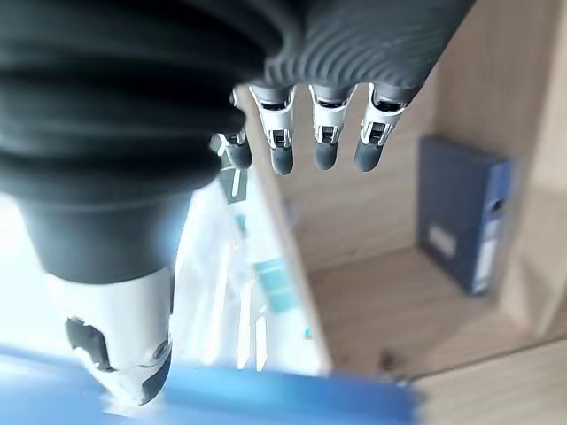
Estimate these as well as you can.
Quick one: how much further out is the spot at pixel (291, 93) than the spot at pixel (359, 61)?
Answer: 52 mm
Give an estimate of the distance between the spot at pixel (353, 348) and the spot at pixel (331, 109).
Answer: 512 mm
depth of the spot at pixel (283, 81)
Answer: 85 mm
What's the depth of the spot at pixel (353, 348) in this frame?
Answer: 545 mm
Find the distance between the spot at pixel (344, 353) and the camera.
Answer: 541 mm
